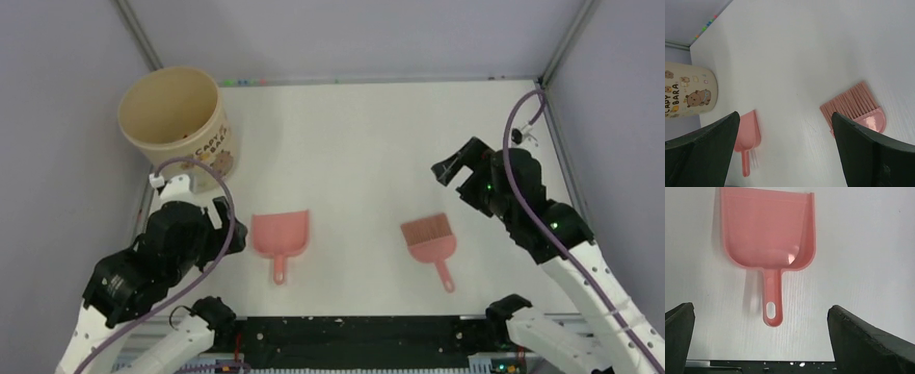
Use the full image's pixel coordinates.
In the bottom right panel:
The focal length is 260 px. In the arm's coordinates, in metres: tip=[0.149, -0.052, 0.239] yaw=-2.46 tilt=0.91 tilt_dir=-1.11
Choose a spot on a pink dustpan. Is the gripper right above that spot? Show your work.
Pink dustpan: at (769, 233)
Going straight down, the gripper lands at: (717, 294)
Gap right in the picture ≈ 0.078 m
Gap up in the picture ≈ 0.091 m
Picture right, in the arm's axes = (cos(yaw), sin(yaw)) = (cos(-2.46), sin(-2.46)) = (-0.777, -0.630)
Picture up, in the arm's axes = (-sin(yaw), cos(yaw)) = (0.630, -0.777)
Move = gap right × picture right + gap up × picture up = 0.078 × (-0.777, -0.630) + 0.091 × (0.630, -0.777) = (-0.003, -0.120) m
New position = tip + move = (0.149, -0.052) + (-0.003, -0.120) = (0.146, -0.172) m
Length of the move = √((-0.003)² + (-0.120)²) = 0.120 m
Lined up (within 0.02 m)? 0.120 ≥ 0.02, so no
